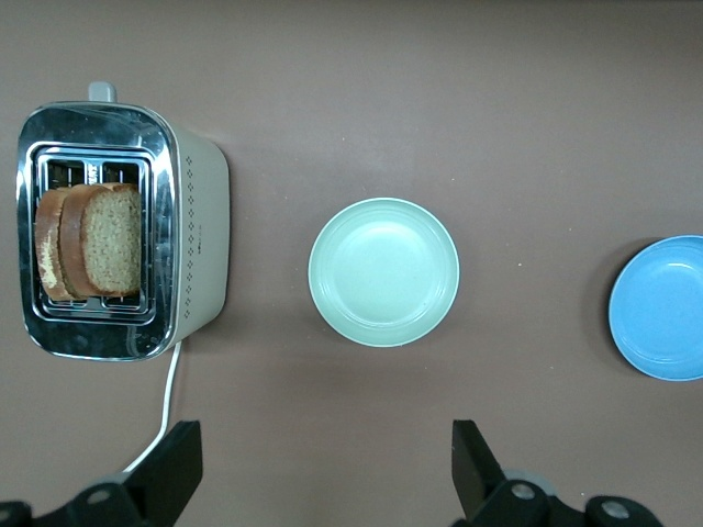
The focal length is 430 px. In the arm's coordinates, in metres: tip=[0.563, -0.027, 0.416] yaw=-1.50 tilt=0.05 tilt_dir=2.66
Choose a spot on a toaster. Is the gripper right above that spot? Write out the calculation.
Toaster: pixel (99, 139)
Going straight down, the gripper lands at: (355, 273)
Error right in the image ≈ -0.230 m
Error up in the image ≈ 0.154 m
Image right, in the arm's axes = (cos(yaw), sin(yaw)) = (cos(-1.50), sin(-1.50)) = (0.071, -0.997)
Image up, in the arm's axes = (-sin(yaw), cos(yaw)) = (0.997, 0.071)
Move = error right × image right + error up × image up = -0.230 × (0.071, -0.997) + 0.154 × (0.997, 0.071) = (0.137, 0.240) m
Goal = tip + move = (0.563, -0.027) + (0.137, 0.240) = (0.700, 0.213) m
Length of the move = √(0.137² + 0.240²) = 0.276 m
Lined up (within 0.02 m)? 0.276 ≥ 0.02, so no
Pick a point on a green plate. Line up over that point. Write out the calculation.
Green plate: pixel (385, 260)
Going straight down, the gripper lands at: (355, 273)
Error right in the image ≈ 0.040 m
Error up in the image ≈ 0.017 m
Image right, in the arm's axes = (cos(yaw), sin(yaw)) = (cos(-1.50), sin(-1.50)) = (0.071, -0.997)
Image up, in the arm's axes = (-sin(yaw), cos(yaw)) = (0.997, 0.071)
Move = error right × image right + error up × image up = 0.040 × (0.071, -0.997) + 0.017 × (0.997, 0.071) = (0.020, -0.039) m
Goal = tip + move = (0.563, -0.027) + (0.020, -0.039) = (0.583, -0.066) m
Length of the move = √(0.020² + (-0.039)²) = 0.044 m
Already lined up (within 0.02 m)? 0.044 ≥ 0.02, so no
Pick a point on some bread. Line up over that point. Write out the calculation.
Bread: pixel (101, 216)
Going straight down, the gripper lands at: (355, 273)
Error right in the image ≈ -0.220 m
Error up in the image ≈ 0.083 m
Image right, in the arm's axes = (cos(yaw), sin(yaw)) = (cos(-1.50), sin(-1.50)) = (0.071, -0.997)
Image up, in the arm's axes = (-sin(yaw), cos(yaw)) = (0.997, 0.071)
Move = error right × image right + error up × image up = -0.220 × (0.071, -0.997) + 0.083 × (0.997, 0.071) = (0.067, 0.225) m
Goal = tip + move = (0.563, -0.027) + (0.067, 0.225) = (0.630, 0.198) m
Length of the move = √(0.067² + 0.225²) = 0.235 m
Already lined up (within 0.02 m)? 0.235 ≥ 0.02, so no
